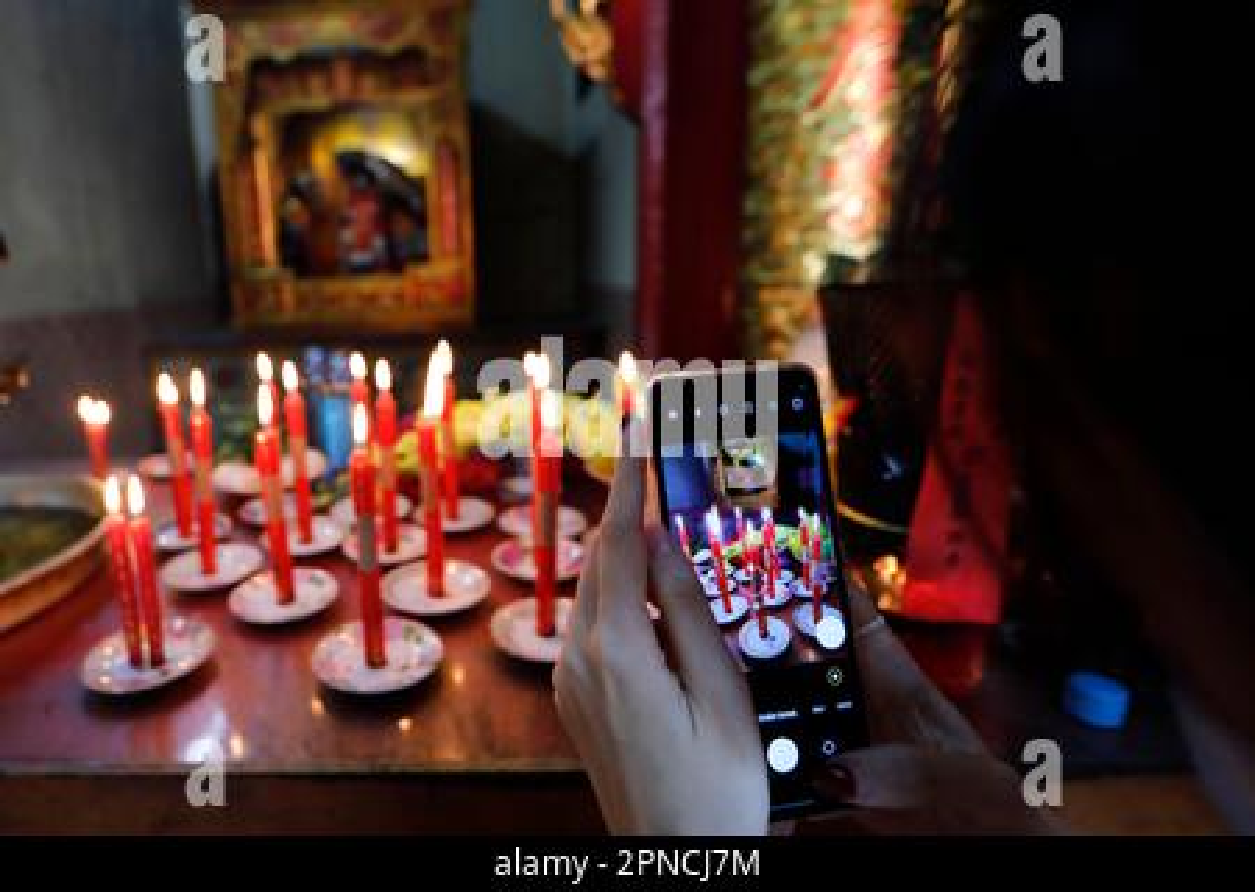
**Question:** Along the viewing direction, how far away is the smartphone, in centimetres? Round it. Just the number.
**Answer:** 32

**Question:** How long do you think the smartphone is, in centimetres? Round it. Just the number.
**Answer:** 16

